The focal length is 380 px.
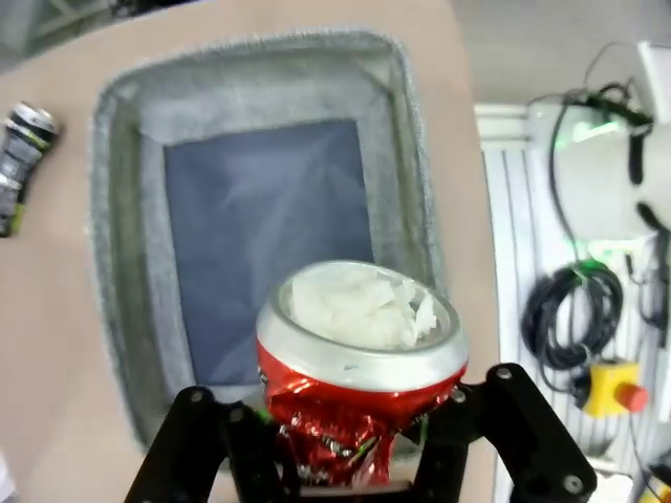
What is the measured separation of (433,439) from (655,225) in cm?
37.4

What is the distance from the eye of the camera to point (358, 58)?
0.820 feet

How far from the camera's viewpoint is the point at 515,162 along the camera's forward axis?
44.3 centimetres

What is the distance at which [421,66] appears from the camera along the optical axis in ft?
0.98

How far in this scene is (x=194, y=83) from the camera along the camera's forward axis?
0.27m

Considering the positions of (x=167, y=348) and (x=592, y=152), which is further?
(x=592, y=152)

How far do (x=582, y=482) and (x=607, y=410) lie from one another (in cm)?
48.5

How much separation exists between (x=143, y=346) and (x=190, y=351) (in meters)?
0.04

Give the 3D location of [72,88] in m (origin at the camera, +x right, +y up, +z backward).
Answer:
(-0.261, 0.168, -0.288)

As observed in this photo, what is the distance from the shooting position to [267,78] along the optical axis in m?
0.27

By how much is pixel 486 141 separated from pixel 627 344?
37.6 centimetres

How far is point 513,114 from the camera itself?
44.4 centimetres

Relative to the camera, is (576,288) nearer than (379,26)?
No

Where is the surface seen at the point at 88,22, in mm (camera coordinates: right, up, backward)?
(-989, 940, -1079)

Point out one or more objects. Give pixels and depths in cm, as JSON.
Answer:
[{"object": "red can", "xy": [358, 362], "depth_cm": 9.7}, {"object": "black-and-silver can", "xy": [19, 148], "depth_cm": 24.8}]

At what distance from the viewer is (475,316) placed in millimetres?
306

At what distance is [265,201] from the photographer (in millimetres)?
295

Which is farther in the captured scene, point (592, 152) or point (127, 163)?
point (592, 152)
